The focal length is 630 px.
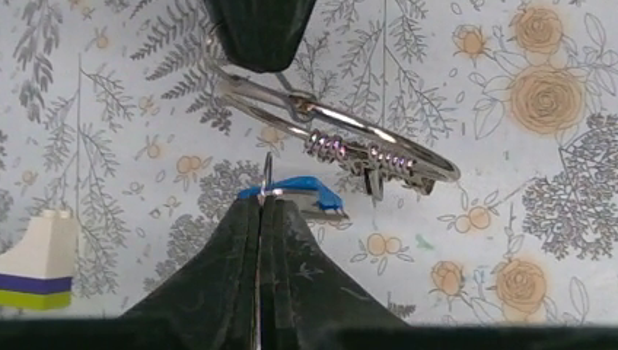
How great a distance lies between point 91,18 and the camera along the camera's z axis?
42.8 centimetres

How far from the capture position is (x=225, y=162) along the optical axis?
399mm

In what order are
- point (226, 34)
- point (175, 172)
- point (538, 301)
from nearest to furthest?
point (226, 34) < point (538, 301) < point (175, 172)

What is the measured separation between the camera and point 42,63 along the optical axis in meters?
0.433

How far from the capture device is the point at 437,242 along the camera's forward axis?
0.370 m

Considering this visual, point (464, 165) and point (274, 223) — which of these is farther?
point (464, 165)

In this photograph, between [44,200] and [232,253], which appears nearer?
[232,253]

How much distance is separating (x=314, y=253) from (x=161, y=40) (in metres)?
0.343

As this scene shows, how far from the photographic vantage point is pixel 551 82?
0.364m

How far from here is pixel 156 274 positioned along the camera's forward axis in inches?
15.84

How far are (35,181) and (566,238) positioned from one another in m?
0.340

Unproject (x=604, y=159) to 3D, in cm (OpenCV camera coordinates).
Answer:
(16.3, -0.9, 35.5)

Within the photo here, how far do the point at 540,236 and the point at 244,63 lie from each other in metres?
0.259

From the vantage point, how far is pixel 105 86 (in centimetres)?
42.1

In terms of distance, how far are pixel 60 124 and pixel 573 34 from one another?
1.098ft

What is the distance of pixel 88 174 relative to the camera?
41.8 centimetres

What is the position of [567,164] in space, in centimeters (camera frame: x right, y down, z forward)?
(14.5, -0.7, 35.9)
